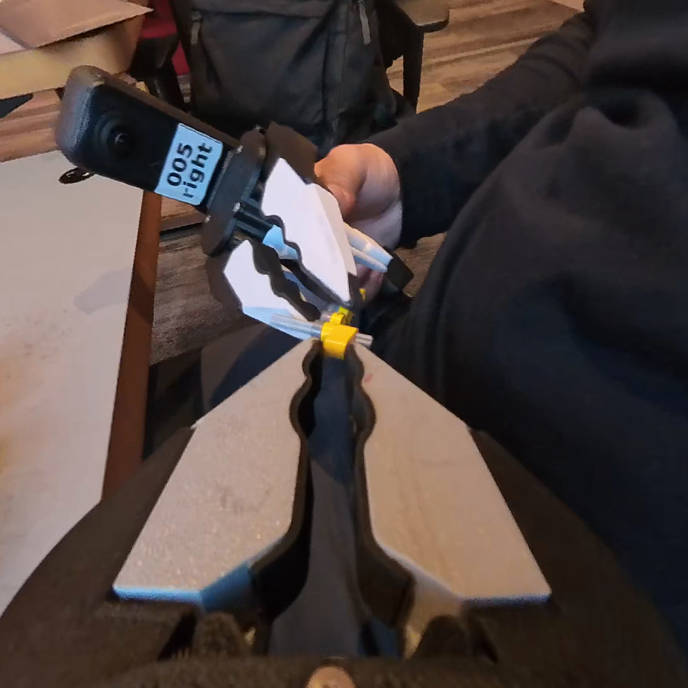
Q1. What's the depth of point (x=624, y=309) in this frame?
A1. 11.4 cm.

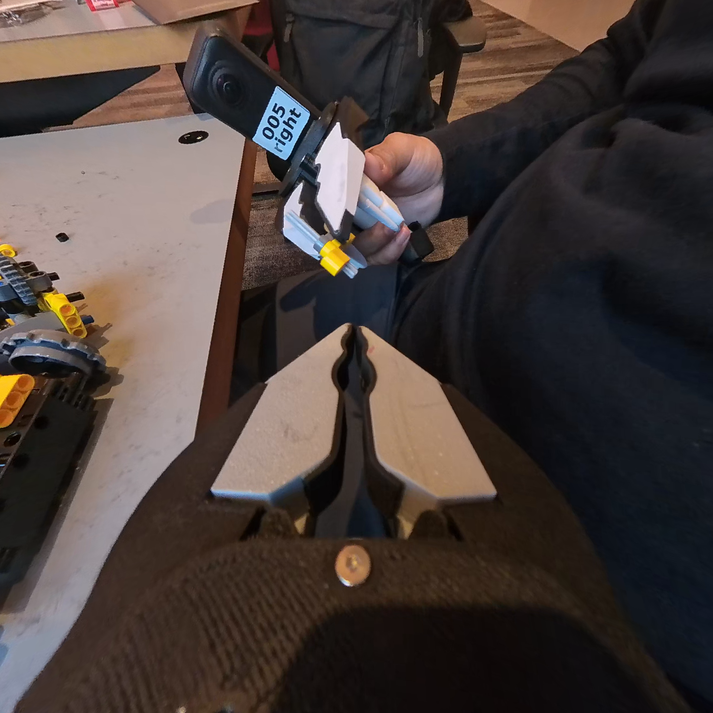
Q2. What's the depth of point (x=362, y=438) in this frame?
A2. 22.0 cm.

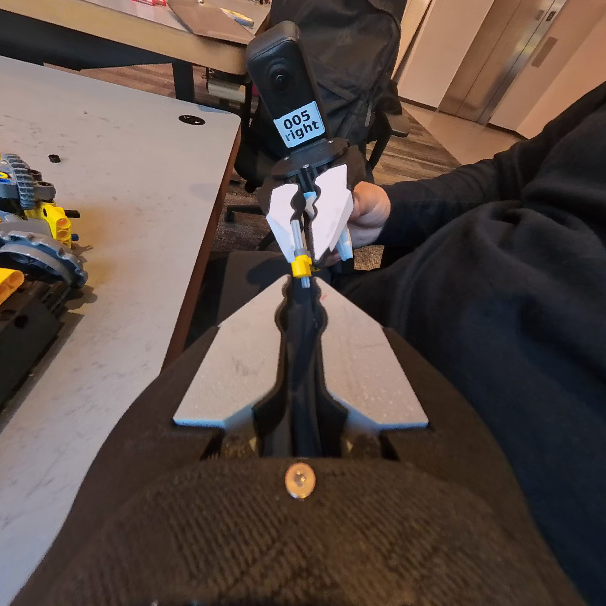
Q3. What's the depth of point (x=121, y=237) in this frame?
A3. 19.0 cm.

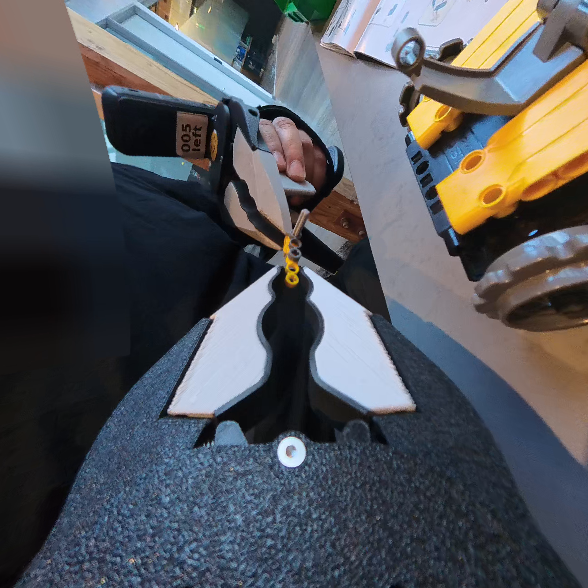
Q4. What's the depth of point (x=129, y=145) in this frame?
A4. 19.9 cm.

